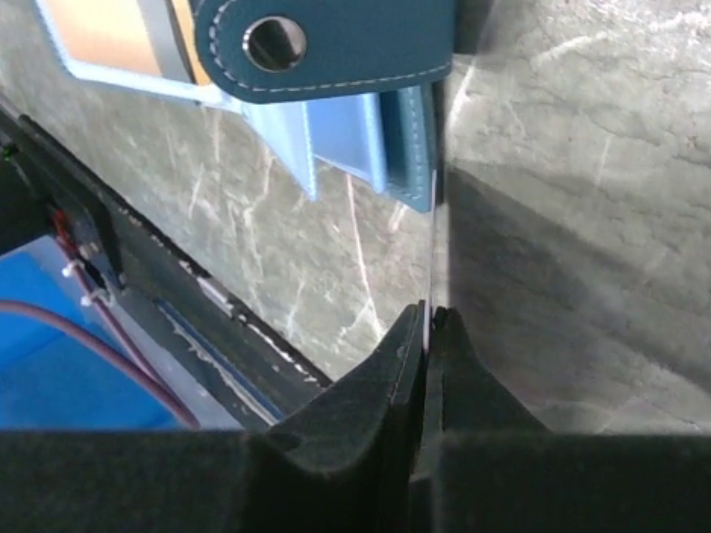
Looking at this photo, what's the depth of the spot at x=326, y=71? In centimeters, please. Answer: 11.6 cm.
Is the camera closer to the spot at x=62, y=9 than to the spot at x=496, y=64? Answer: Nope.
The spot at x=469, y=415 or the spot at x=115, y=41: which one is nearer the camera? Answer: The spot at x=469, y=415.
